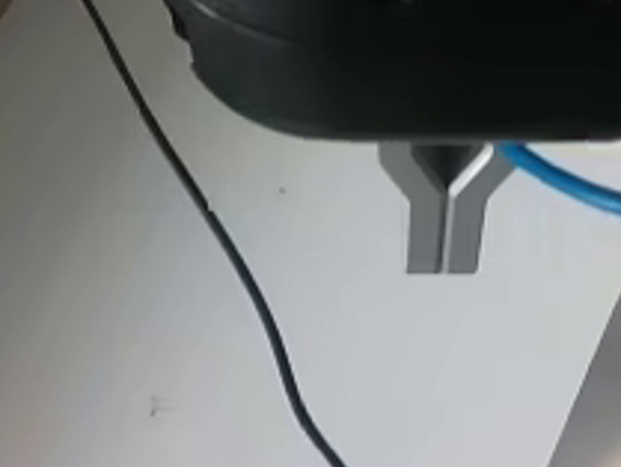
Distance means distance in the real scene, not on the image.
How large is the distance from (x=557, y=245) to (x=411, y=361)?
0.251 meters

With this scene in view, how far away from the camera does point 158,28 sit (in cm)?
196.7

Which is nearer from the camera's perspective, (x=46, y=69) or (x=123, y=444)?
(x=123, y=444)

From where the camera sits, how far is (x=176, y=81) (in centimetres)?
183.5

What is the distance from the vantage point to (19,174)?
1936 millimetres

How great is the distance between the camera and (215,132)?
66.81 inches

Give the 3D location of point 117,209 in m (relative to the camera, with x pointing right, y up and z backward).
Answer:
(-0.357, 0.044, -1.703)

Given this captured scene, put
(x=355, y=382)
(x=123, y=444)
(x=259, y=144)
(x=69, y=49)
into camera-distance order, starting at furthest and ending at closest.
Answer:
(x=69, y=49) → (x=259, y=144) → (x=123, y=444) → (x=355, y=382)

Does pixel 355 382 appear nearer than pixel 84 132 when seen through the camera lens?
Yes

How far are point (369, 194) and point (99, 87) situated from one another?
784mm

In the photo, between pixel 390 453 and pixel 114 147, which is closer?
pixel 390 453

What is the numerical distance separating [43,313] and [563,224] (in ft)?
3.113

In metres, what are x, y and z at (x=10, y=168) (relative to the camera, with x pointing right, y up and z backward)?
(-0.633, 0.139, -1.963)

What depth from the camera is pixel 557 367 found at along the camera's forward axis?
3.603 feet

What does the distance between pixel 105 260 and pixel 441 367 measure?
2.351 feet

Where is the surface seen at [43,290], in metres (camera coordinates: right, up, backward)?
(-0.487, -0.103, -1.695)

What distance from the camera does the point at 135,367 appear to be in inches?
57.99

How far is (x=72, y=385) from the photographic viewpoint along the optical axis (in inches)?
60.10

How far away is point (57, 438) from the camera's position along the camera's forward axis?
148.3 cm

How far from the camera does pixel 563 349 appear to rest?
1.105 m

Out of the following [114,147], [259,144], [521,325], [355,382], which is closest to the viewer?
[521,325]

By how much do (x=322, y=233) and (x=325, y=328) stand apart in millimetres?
175

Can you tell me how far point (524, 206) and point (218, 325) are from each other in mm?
507
